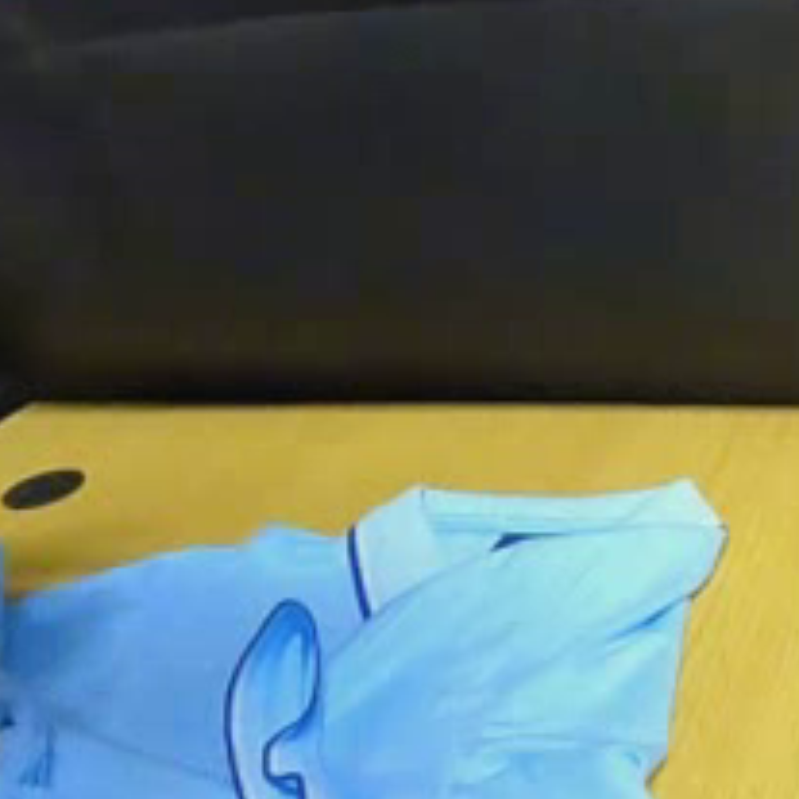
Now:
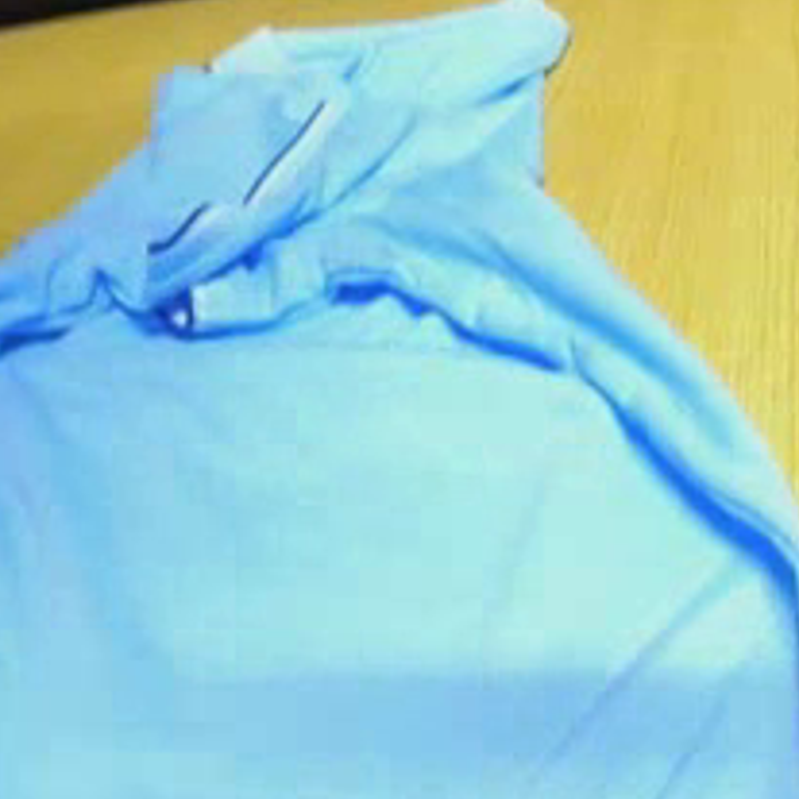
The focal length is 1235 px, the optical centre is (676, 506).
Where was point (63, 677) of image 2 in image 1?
out of view
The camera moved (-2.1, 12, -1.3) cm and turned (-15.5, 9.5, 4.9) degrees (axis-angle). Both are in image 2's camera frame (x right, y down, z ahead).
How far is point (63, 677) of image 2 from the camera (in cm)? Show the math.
Match in image 1: out of view, so can't triangulate
Depth by eye ≈ 27.9 cm
